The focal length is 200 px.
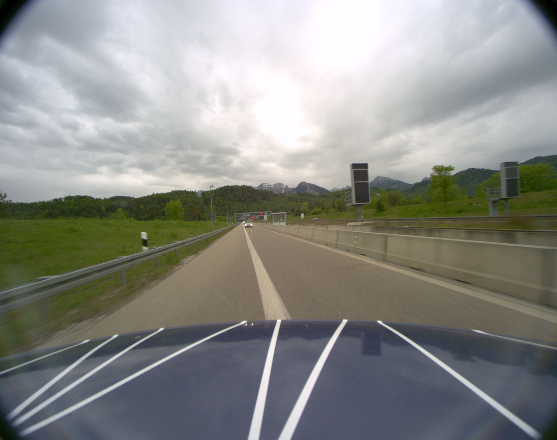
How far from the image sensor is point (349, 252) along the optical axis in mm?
8566

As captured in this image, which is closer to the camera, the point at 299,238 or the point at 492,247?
the point at 492,247

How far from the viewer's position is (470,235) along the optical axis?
7.42 meters

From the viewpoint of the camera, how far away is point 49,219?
16008mm

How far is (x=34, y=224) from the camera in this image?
42.0 feet

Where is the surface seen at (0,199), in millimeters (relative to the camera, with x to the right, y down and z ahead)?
(-25280, -2024, 17748)

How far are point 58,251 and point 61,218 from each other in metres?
11.5

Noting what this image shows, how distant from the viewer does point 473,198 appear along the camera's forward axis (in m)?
30.0

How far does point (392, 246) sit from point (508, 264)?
2.75 m

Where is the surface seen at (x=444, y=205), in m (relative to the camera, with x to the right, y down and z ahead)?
(26.58, -2.75, 31.46)

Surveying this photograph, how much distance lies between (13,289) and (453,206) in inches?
1646

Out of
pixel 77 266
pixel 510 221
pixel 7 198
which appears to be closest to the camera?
pixel 510 221

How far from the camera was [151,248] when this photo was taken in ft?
44.8

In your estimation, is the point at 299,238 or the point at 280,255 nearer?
the point at 280,255

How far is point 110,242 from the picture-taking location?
13.0 metres

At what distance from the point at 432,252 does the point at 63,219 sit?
81.7 ft

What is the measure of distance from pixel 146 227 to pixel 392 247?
79.5 feet

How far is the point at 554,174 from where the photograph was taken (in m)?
28.4

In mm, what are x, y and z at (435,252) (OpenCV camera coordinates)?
(3849, 749, 4813)

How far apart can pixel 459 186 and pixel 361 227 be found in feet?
108

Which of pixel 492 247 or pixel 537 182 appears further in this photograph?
pixel 537 182

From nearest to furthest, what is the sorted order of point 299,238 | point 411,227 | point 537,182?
point 411,227 → point 299,238 → point 537,182

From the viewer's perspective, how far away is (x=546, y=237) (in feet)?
18.5
